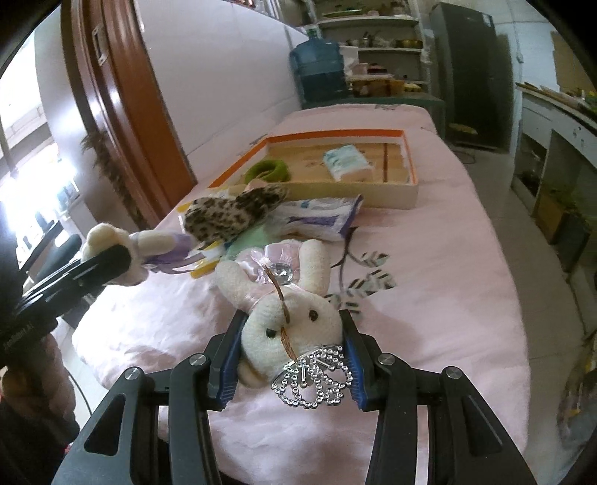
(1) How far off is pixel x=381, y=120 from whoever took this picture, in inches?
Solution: Somewhere near 21.6 in.
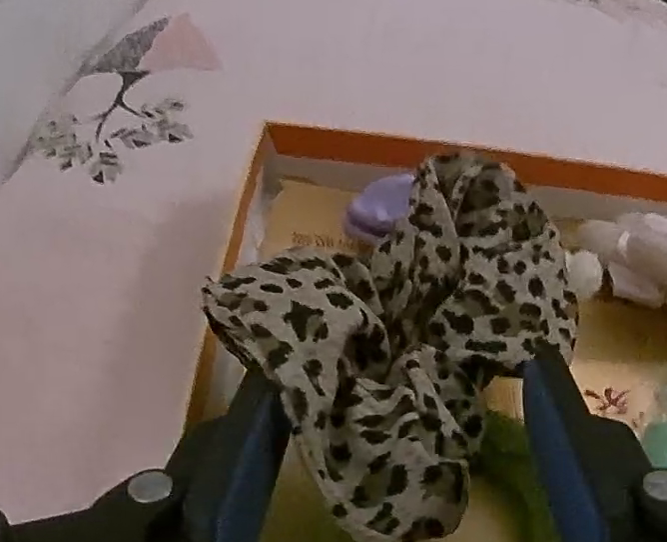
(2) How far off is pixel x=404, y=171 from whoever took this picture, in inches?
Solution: Somewhere near 10.2 in.
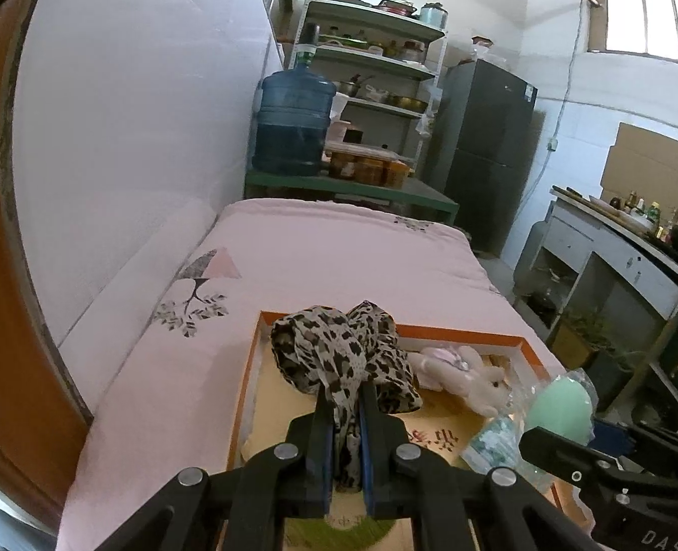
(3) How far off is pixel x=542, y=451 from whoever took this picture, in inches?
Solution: Somewhere near 4.2 in.
